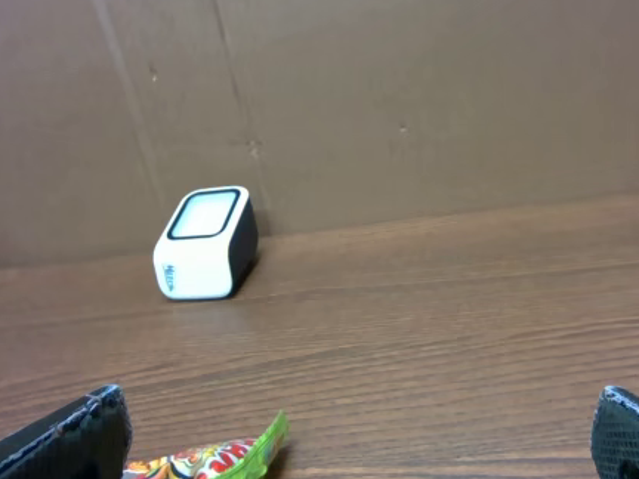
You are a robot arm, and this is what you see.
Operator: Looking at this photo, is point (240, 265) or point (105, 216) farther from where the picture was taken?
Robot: Point (105, 216) is more distant.
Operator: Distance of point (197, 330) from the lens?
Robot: Around 0.484 metres.
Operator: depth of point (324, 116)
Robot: Looks like 0.593 metres.
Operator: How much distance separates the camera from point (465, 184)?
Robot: Roughly 0.602 metres from the viewpoint.
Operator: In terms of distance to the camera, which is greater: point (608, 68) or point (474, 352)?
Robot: That would be point (608, 68).
